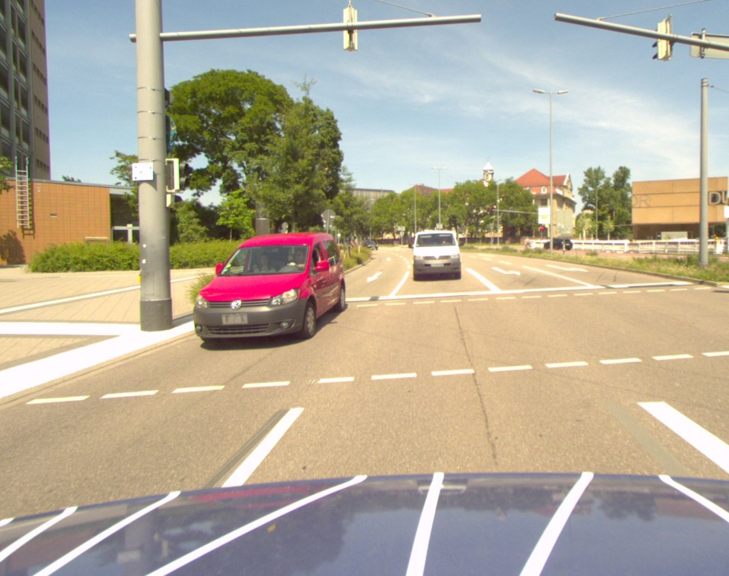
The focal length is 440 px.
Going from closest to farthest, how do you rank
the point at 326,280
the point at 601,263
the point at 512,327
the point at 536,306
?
the point at 512,327
the point at 326,280
the point at 536,306
the point at 601,263

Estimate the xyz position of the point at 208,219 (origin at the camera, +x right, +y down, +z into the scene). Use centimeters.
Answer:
(-1750, -820, 5514)

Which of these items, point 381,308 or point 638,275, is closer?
point 381,308

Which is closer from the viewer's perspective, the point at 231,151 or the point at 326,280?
the point at 326,280

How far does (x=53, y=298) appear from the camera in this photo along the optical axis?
1405cm

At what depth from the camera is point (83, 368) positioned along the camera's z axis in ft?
23.5

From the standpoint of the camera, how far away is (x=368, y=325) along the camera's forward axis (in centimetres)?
922

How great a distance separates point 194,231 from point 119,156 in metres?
35.7

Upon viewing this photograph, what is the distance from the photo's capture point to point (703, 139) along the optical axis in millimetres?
13718

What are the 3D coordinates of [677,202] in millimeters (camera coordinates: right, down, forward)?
(33436, -8914, 41213)

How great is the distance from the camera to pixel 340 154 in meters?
47.3

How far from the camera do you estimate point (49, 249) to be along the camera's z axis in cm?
3016

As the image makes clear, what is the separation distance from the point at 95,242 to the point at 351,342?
28.8m

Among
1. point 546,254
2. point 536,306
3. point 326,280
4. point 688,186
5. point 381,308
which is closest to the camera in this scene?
point 326,280

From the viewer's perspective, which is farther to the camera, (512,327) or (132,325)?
(132,325)

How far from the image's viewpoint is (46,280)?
20.4m

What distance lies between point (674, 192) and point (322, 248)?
156 feet

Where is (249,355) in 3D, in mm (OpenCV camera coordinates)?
(-1671, 1017, 7357)

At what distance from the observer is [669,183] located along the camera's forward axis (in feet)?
136

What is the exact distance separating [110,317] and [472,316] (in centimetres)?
801

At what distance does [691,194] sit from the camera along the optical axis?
4038cm

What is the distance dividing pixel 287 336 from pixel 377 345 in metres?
1.43

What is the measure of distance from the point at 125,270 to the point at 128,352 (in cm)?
1882
